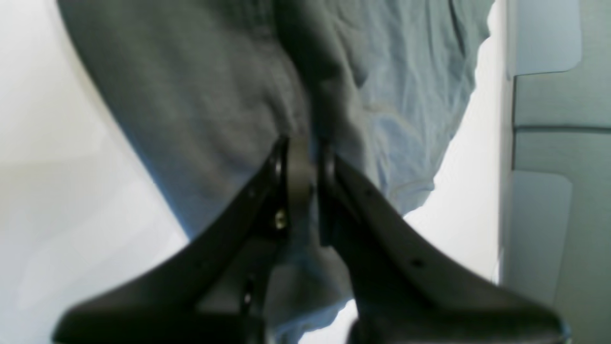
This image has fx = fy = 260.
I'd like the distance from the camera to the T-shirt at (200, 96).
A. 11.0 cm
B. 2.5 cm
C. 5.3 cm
A
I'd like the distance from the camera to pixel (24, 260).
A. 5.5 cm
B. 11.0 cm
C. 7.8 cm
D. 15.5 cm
C
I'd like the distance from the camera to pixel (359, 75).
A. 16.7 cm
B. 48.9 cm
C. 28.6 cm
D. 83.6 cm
A
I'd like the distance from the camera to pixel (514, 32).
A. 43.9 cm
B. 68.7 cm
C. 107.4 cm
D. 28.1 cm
A
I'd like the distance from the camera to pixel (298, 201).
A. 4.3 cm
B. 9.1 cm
B
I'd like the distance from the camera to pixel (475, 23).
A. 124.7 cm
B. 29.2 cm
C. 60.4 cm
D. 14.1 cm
B
